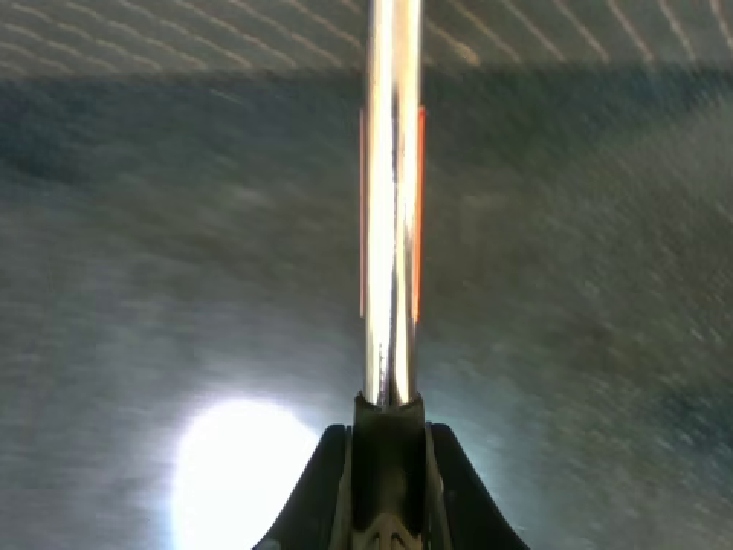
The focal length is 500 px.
Query: how much deeper in the frame is pixel (135, 97) than pixel (501, 497)
Result: approximately 4.1cm
Query: How far is pixel (678, 173) from where the picture was taken?
Result: approximately 28.6cm
Query: what is distance of pixel (342, 236) to the camera
Result: approximately 29.0cm
Query: Distance of pixel (58, 399) from the lens?
Result: approximately 28.4cm
